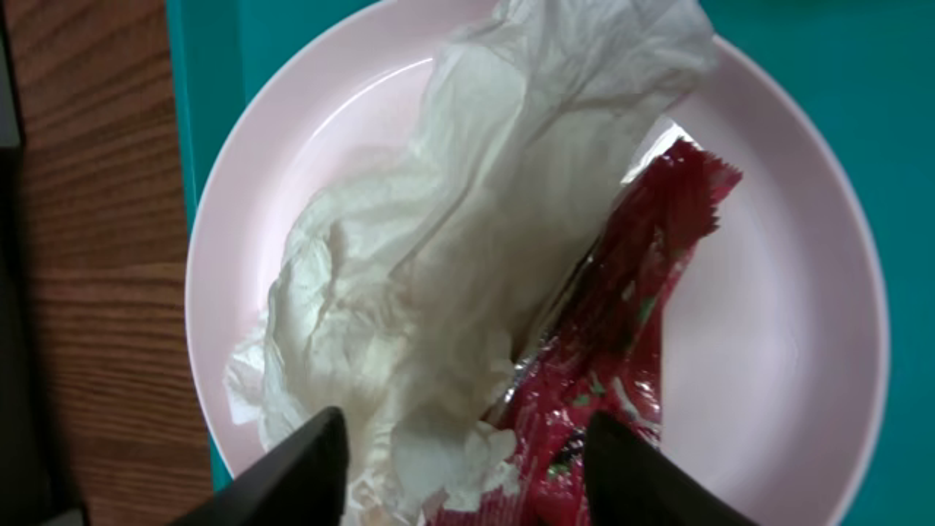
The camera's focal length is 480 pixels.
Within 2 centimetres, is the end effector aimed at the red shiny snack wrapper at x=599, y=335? nope
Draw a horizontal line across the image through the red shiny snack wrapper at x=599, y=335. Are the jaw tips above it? nope
